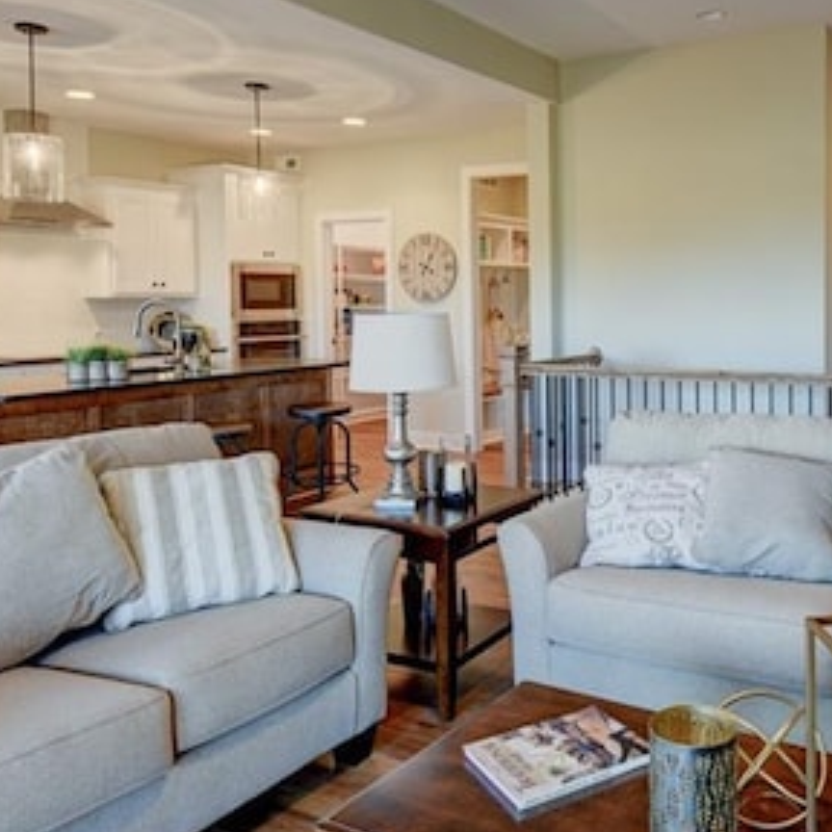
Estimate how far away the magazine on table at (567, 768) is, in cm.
175.6
